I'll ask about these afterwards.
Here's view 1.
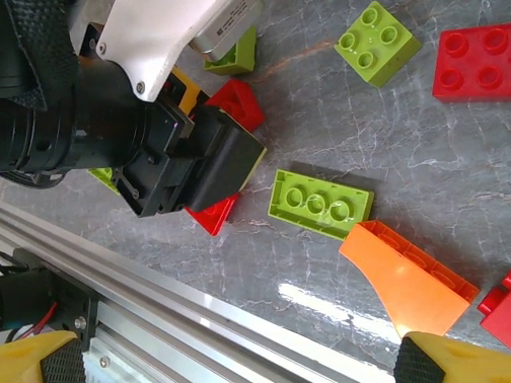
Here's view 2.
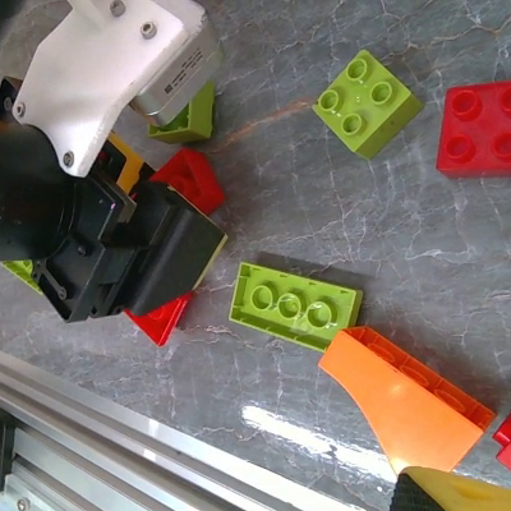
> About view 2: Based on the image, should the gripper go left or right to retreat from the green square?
Left
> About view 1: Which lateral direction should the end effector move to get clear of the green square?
Left
